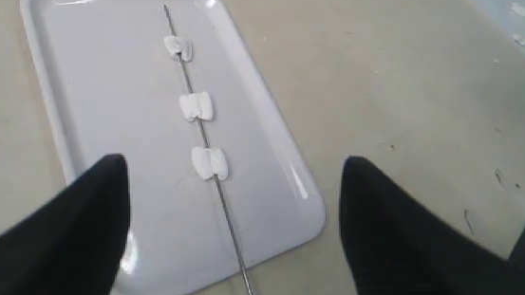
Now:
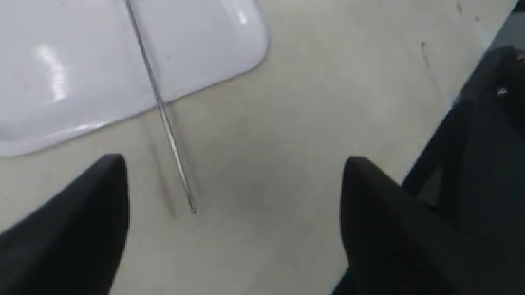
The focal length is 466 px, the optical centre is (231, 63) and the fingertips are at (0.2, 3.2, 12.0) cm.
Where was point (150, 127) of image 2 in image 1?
[235, 289]
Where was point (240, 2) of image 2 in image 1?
[302, 180]
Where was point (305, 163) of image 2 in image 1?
out of view
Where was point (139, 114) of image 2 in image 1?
[227, 278]
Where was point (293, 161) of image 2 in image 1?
out of view
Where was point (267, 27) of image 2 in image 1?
[324, 201]
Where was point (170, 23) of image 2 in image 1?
[249, 200]
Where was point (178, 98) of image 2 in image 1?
[256, 264]
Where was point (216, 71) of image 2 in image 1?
[286, 240]
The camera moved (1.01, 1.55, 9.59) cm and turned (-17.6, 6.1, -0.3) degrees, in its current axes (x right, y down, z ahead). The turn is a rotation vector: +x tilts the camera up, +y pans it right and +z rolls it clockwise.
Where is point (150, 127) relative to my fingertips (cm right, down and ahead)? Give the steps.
In image 1: (235, 289)
Lens distortion: small
Corrected for the turn = (235, 289) rotated by (17.6, -6.1, 0.3) degrees = (186, 131)
Shift in x = 186 - 150 = 36 px
Pixels from centre = 186 - 231 = -45 px
Depth = (focal length × move right - pixels from centre × move ahead) / shift = (466 × 1.01 - (-45) × 9.59) / 36 = (470.66 - (-431.55)) / 36 = 902.21 / 36 = 25.1 cm
Right of the camera = (x - centre x) × depth / focal length = (150 - 231) × 25.1 / 466 = -4.4 cm
Down from the camera = (y - centre y) × depth / focal length = (127 - 63) × 25.1 / 466 = 3.4 cm
From the fingertips = (right, down, depth) - fingertips = (-4.4, 3.4, 25.1) - (0.2, 3.2, 12.0) = (-4.6, 0.2, 13.1) cm
Would closing now pinch that exact spot? no
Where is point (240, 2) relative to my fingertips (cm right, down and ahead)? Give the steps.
In image 1: (302, 180)
Lens distortion: small
Corrected for the turn = (302, 180) rotated by (17.6, -6.1, 0.3) degrees = (250, 34)
Shift in y = 34 - 2 = 32 px
Pixels from centre = 34 - 63 = -29 px
Depth = (focal length × move down - pixels from centre × move ahead) / shift = (466 × 1.55 - (-29) × 9.59) / 32 = (722.3 - (-278.11)) / 32 = 1000.41 / 32 = 31.3 cm
Right of the camera = (x - centre x) × depth / focal length = (240 - 231) × 31.3 / 466 = 0.6 cm
Down from the camera = (y - centre y) × depth / focal length = (2 - 63) × 31.3 / 466 = -4.1 cm
From the fingertips = (right, down, depth) - fingertips = (0.6, -4.1, 31.3) - (0.2, 3.2, 12.0) = (0.4, -7.3, 19.3) cm
Would closing now pinch that exact spot? no
